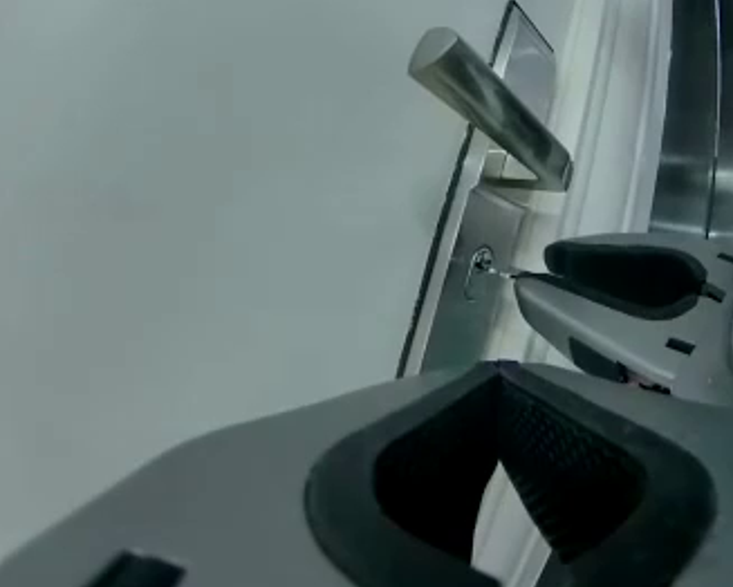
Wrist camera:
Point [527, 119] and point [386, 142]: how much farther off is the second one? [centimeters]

by 4.0 cm

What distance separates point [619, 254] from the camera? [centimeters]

It's roughly 14.3 cm from the lens.

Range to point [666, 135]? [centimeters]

The camera is 36.2 cm from point [666, 135].

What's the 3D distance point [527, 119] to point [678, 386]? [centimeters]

About 12.7 cm apart.

